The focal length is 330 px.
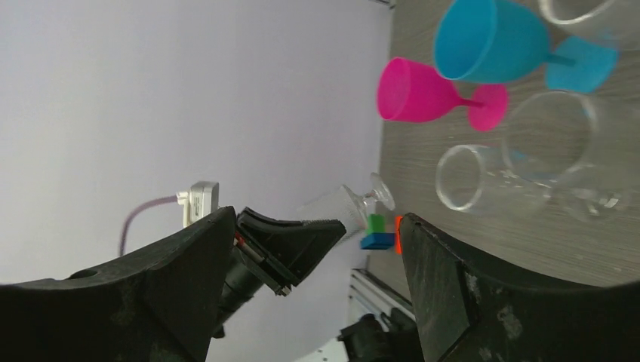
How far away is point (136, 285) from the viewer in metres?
0.07

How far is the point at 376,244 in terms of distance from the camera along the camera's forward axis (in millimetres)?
678

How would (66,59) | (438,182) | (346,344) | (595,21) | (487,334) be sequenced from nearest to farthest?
(487,334) → (595,21) → (438,182) → (346,344) → (66,59)

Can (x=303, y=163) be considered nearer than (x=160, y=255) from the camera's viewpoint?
No

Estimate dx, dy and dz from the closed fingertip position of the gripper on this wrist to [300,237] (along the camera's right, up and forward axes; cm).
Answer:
(-2.1, -4.6, 22.0)

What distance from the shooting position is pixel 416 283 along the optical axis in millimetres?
123

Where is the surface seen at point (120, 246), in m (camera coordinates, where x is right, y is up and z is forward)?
(-0.432, -0.139, 0.694)

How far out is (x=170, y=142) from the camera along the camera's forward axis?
71.1 cm

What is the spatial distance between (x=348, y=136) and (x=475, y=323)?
0.79 meters

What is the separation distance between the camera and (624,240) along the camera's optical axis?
12.38 inches

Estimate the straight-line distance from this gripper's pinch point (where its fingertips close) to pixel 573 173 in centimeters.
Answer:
13.9

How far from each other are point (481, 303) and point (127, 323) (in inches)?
3.06

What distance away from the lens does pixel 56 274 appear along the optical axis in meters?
0.66

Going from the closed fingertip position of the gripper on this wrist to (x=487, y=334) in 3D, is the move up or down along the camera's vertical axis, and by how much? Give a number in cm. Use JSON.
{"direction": "down", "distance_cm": 1.7}

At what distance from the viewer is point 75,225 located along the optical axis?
0.66 m

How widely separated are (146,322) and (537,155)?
0.22 m

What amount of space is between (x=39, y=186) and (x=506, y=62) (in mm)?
814

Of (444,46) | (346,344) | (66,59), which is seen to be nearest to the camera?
(444,46)

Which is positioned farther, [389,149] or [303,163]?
[303,163]

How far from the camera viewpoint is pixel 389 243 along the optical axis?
2.226 ft

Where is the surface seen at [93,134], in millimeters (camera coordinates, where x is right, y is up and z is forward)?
(-468, 97, 661)

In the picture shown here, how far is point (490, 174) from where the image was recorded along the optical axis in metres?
0.26

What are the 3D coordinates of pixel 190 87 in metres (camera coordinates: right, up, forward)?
(-0.290, 0.208, 0.717)

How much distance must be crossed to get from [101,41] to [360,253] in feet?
2.51

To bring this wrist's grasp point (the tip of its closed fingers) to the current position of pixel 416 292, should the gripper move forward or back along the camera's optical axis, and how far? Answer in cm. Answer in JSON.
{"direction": "back", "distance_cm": 2.6}

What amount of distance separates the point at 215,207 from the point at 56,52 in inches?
22.15

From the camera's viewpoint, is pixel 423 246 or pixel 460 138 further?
pixel 460 138
